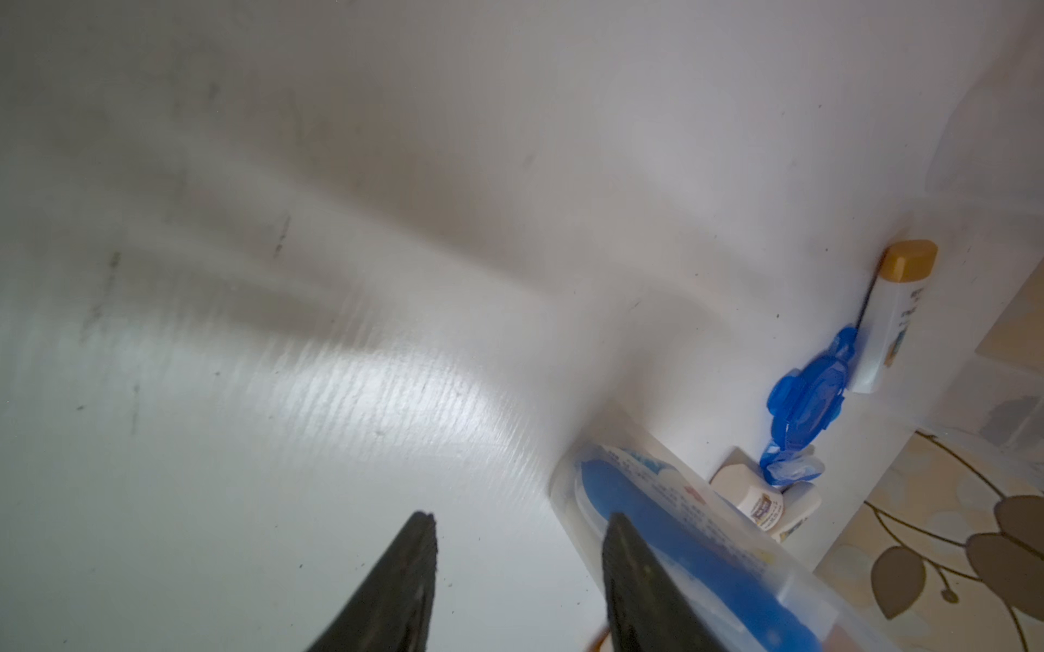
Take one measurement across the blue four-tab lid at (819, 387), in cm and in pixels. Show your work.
Physical size ≈ 9.7 cm
Opposite edges: (771, 434), (854, 354)
Size in pixels = √((854 − 771)² + (434 − 354)²) = 115 px
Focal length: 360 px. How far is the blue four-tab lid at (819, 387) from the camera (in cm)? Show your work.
Distance from the camera = focal length × physical size ÷ size in pixels = 360 × 9.7 ÷ 115 = 30.4 cm
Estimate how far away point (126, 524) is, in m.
0.106
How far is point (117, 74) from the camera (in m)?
0.074
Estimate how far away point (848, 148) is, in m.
0.197
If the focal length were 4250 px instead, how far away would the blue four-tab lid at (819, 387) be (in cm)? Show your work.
Distance from the camera = focal length × physical size ÷ size in pixels = 4250 × 9.7 ÷ 115 = 358.5 cm
